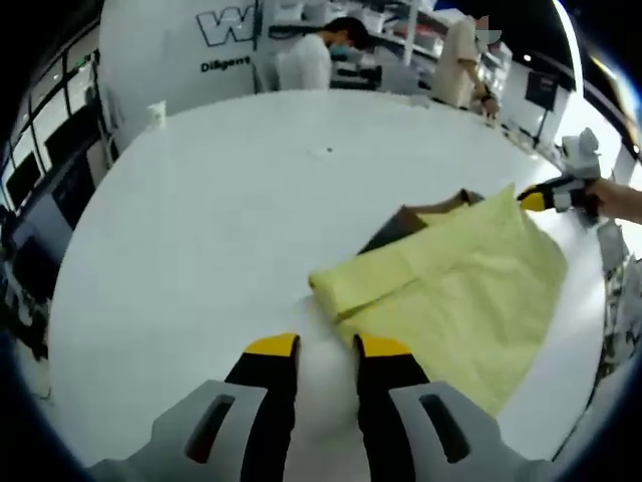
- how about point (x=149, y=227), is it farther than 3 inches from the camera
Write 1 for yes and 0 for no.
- 1
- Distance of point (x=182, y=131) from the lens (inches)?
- It's about 16.6 inches away.
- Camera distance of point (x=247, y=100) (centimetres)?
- Estimated at 60.3 centimetres.
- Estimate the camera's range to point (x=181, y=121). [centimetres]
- About 50.2 centimetres.
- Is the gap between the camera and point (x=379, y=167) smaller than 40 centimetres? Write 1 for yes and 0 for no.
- 1
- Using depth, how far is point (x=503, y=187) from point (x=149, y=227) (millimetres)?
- They're about 624 millimetres apart.
